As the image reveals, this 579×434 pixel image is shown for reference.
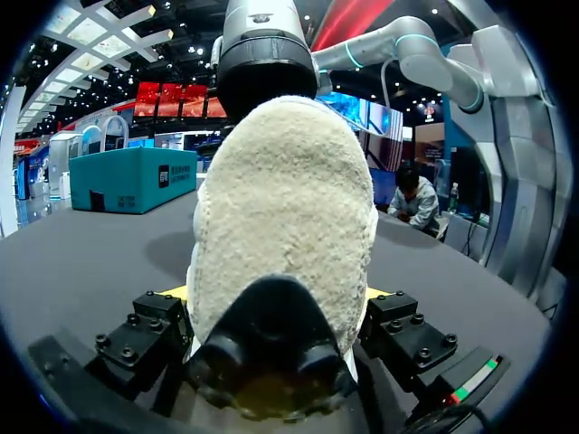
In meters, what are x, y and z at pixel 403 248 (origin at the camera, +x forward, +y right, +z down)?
(0.258, 0.190, 0.050)

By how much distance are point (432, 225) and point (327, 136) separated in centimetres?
177.2

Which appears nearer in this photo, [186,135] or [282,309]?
[282,309]

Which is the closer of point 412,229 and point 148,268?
point 148,268

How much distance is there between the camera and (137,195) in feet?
0.999

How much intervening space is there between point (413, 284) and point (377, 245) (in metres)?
0.110

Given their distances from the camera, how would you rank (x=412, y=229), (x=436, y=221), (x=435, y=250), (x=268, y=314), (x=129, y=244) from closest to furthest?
(x=268, y=314), (x=129, y=244), (x=435, y=250), (x=412, y=229), (x=436, y=221)

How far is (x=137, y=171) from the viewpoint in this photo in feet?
0.958

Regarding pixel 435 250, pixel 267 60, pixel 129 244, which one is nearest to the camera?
pixel 267 60

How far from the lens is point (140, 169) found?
29.6 cm

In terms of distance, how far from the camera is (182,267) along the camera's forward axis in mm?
173

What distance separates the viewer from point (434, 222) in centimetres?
127.6

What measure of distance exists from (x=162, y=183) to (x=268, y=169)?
443 millimetres

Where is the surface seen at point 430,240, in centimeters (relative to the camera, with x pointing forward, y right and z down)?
(29.8, 29.2, 4.7)

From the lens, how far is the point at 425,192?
125.0cm

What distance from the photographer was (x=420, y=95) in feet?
9.944

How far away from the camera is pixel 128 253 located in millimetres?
174

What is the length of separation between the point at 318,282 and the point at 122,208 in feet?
1.433

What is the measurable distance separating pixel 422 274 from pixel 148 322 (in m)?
0.255

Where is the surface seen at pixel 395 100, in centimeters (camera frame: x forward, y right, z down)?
(364.8, 289.4, -299.7)

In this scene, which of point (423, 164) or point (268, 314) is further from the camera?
point (423, 164)

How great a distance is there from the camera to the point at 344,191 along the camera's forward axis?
60mm

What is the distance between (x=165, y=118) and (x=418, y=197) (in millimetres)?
5519
